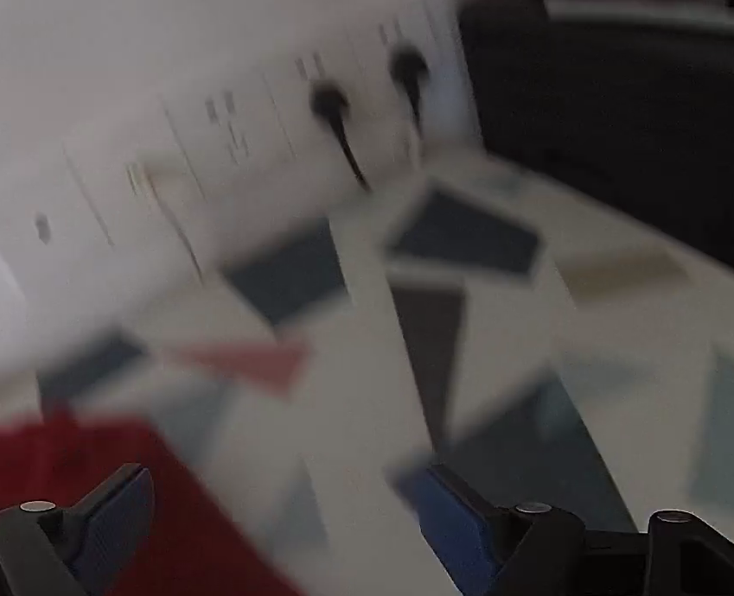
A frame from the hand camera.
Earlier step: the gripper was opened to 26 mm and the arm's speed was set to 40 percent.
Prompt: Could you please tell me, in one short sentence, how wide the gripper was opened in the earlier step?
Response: The gripper was opened to 26 mm.

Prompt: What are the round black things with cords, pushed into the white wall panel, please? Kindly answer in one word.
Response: Plugs

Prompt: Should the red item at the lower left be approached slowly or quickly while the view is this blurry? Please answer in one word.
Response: Slowly

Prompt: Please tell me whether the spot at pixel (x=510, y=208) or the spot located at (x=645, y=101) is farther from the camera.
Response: spot at pixel (x=510, y=208)

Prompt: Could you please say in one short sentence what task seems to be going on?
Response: The gripper seems to be moving over a patterned surface, but the exact task isn't clear.

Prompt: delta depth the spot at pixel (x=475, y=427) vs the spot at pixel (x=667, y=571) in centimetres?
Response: 26.5

